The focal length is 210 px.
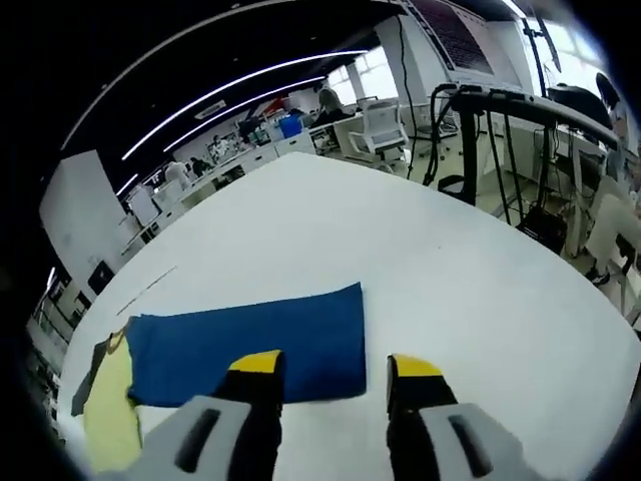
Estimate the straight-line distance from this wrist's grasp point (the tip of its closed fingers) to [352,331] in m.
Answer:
0.03

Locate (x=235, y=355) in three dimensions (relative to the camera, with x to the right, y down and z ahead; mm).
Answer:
(-91, 95, 170)

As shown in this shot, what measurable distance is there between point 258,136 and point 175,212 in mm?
3930

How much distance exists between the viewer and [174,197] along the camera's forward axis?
175.2cm

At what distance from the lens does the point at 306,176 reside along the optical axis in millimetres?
522

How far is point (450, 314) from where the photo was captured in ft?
0.45

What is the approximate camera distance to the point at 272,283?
0.24 m

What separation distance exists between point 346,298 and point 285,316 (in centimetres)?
6.0

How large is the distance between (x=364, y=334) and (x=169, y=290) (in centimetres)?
38.2

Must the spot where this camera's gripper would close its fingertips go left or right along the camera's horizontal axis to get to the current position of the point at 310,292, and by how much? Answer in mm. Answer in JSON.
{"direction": "left", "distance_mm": 32}

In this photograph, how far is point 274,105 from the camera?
4.68 meters

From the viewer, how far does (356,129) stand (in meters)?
2.27

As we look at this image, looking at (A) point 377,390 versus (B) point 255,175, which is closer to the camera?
(A) point 377,390

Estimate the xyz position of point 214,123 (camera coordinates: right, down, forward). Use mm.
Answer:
(-3305, -3723, 4427)

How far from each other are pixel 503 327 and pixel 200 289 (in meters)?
0.37

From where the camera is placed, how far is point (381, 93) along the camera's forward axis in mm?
3661

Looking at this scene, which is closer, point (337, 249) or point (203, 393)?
point (203, 393)

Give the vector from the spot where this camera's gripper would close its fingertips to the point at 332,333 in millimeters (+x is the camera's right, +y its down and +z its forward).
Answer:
(-11, 7, 35)

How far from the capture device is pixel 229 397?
5.7 centimetres

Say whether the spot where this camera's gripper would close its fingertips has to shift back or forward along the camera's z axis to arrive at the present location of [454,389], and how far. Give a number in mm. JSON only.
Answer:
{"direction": "back", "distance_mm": 31}

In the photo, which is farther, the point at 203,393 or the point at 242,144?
the point at 242,144

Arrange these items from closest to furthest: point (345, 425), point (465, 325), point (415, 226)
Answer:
point (345, 425), point (465, 325), point (415, 226)

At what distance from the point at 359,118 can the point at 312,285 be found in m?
2.49

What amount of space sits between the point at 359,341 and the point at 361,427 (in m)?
0.07

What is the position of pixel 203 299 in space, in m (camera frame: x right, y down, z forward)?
(-0.184, 0.063, 0.259)

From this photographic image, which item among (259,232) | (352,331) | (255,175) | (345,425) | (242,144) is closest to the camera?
(345,425)

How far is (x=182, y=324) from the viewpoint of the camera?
8.94 inches
